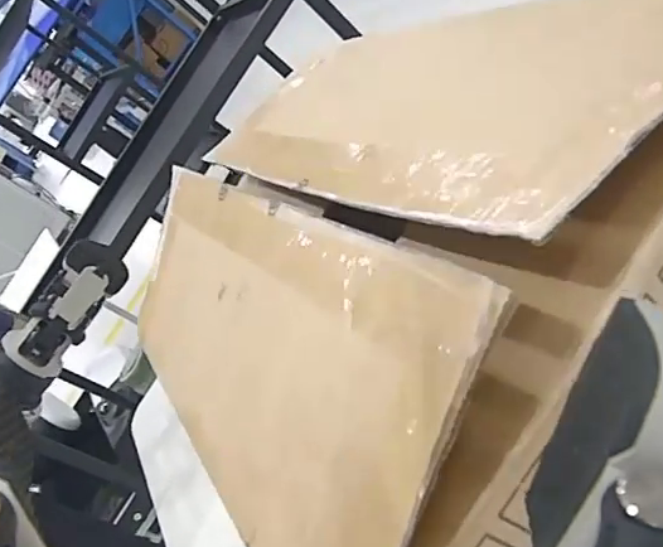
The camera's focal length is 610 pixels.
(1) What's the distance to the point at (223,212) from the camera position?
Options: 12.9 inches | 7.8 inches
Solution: 12.9 inches
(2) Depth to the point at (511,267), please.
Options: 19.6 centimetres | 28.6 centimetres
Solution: 19.6 centimetres
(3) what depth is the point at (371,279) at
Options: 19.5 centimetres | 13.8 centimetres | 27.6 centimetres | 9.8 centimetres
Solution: 19.5 centimetres
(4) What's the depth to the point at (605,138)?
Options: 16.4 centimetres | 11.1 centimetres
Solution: 16.4 centimetres
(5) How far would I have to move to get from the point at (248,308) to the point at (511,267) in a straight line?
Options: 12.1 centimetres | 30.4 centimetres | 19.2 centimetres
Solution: 12.1 centimetres
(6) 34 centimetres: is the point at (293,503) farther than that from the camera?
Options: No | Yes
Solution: No
